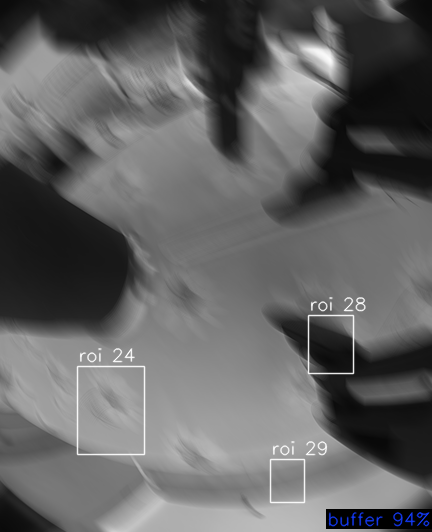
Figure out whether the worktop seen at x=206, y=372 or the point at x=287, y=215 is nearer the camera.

the point at x=287, y=215

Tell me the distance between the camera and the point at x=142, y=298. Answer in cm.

16.4 cm

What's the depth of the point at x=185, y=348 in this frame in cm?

14.7 cm

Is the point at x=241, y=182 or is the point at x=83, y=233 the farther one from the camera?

the point at x=241, y=182

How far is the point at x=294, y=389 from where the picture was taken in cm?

11.9 cm

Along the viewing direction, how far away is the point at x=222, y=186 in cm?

17.6 cm

